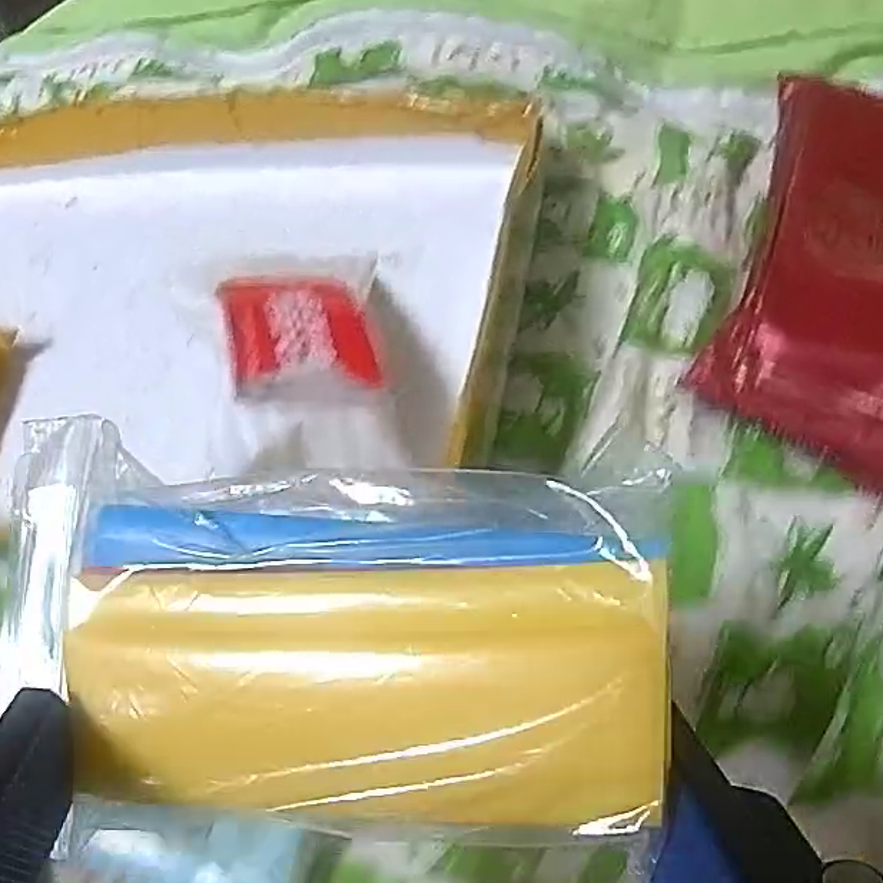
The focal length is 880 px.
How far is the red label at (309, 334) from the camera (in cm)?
24.6
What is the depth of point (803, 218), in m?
0.241
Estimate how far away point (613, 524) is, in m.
0.105
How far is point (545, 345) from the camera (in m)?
0.266
